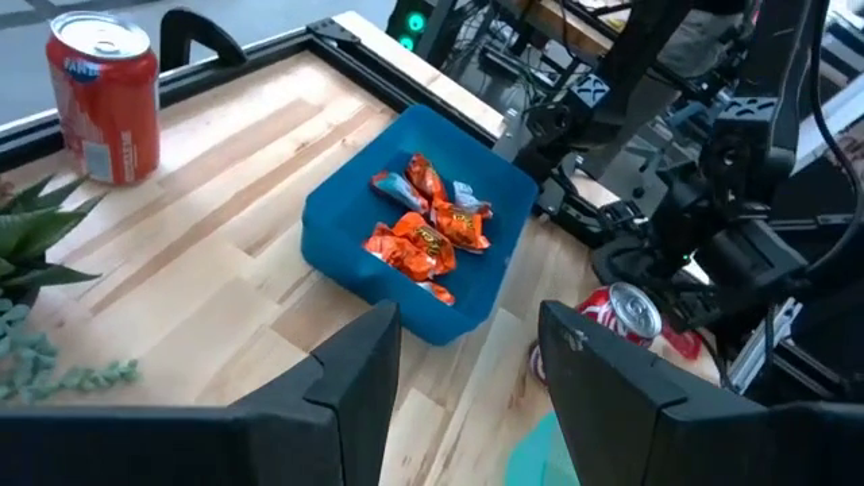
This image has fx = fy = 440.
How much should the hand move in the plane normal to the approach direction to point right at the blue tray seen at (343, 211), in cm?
Left: 10.9 cm, down: 6.8 cm.

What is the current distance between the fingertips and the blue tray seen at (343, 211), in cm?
Approximately 37.8 cm.

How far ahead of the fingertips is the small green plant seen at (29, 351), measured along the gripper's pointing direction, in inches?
Approximately 4.4 in.

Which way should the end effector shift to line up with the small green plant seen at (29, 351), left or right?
Left.

